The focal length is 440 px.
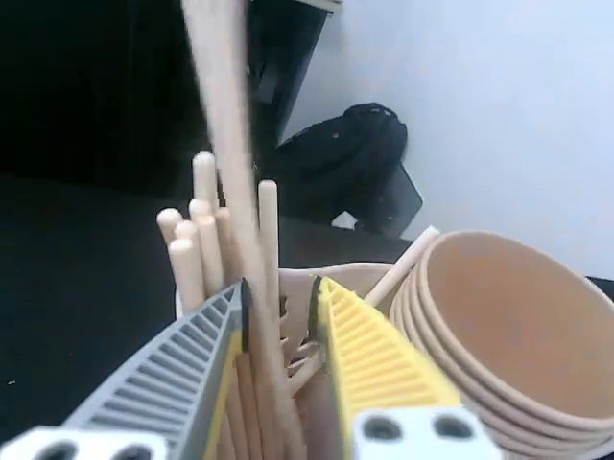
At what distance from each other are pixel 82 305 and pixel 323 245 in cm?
21.4

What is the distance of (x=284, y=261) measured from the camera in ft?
1.273

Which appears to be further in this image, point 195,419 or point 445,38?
point 445,38

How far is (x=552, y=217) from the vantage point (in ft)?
2.299

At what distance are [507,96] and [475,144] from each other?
0.331 feet

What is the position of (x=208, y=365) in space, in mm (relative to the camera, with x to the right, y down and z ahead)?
(-18, 30, 92)

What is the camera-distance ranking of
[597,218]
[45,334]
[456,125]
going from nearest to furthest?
1. [45,334]
2. [597,218]
3. [456,125]

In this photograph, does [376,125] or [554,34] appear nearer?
[554,34]

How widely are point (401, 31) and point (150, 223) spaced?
0.874 m

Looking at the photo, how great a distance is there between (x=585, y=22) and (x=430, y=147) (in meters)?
0.352

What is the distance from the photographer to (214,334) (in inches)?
4.04

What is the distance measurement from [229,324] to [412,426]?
0.167ft

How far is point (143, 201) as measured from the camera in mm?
393

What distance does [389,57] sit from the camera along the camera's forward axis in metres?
1.059

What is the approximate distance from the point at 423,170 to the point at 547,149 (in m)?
0.277

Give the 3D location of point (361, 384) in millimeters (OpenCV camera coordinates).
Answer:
(13, 32, 88)

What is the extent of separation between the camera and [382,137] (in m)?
1.032

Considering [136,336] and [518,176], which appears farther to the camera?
[518,176]

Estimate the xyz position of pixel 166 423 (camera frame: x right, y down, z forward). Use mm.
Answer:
(-23, 35, 77)

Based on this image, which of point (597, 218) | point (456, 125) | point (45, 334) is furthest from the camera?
point (456, 125)

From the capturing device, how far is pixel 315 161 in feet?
3.394

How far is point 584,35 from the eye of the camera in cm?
66.6

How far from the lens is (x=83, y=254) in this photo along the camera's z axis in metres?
0.331
